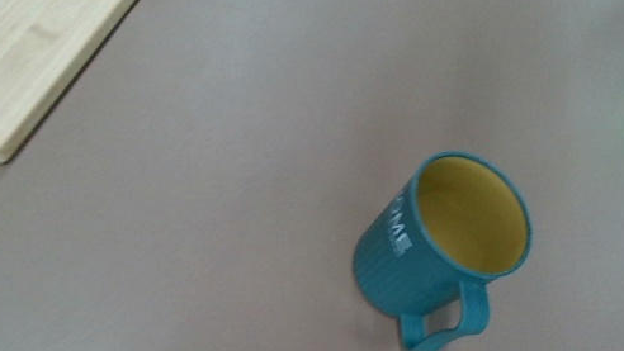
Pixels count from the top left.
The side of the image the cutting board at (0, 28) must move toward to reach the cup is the right.
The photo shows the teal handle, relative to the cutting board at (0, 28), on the right.
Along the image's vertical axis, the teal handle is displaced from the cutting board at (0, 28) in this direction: down.
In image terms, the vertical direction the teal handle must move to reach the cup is up.
